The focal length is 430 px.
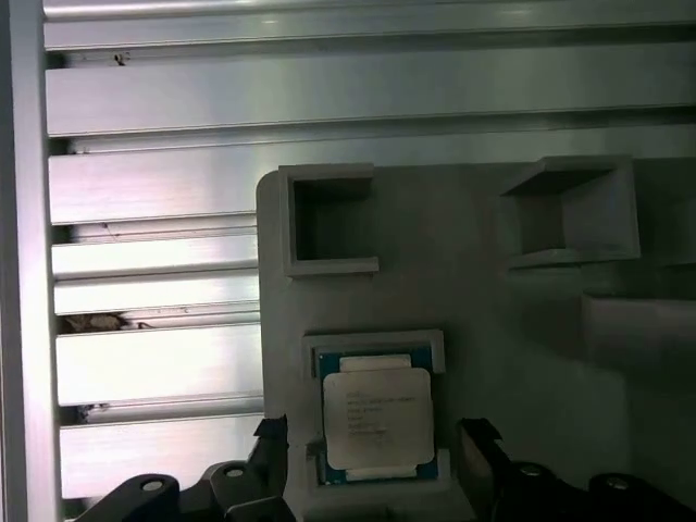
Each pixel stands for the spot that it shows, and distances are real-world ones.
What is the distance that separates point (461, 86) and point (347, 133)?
0.188ft

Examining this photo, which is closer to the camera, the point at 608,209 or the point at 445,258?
the point at 608,209

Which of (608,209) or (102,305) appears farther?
(102,305)

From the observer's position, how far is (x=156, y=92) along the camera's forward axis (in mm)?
194

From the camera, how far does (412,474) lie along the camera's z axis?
0.173m

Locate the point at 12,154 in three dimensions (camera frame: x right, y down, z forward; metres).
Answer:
(-0.151, -0.050, 0.191)

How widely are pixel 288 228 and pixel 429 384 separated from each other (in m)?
0.083

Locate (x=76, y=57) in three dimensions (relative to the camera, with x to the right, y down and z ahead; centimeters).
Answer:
(-12.5, -9.7, 19.6)

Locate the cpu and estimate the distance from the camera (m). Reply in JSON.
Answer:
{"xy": [378, 420], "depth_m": 0.170}

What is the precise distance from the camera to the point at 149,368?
18.9cm

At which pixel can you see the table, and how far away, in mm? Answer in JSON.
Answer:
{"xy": [152, 195], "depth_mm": 192}

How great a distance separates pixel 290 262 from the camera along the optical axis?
148mm

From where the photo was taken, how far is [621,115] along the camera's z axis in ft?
0.659

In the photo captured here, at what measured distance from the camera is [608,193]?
15.8cm

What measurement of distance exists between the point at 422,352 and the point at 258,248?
0.082 m

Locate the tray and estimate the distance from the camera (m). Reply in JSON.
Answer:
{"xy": [522, 326], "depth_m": 0.188}

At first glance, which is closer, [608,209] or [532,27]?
[608,209]

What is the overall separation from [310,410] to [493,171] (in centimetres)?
13.1

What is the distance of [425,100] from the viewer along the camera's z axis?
19.7cm

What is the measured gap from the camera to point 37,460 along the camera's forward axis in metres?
0.185
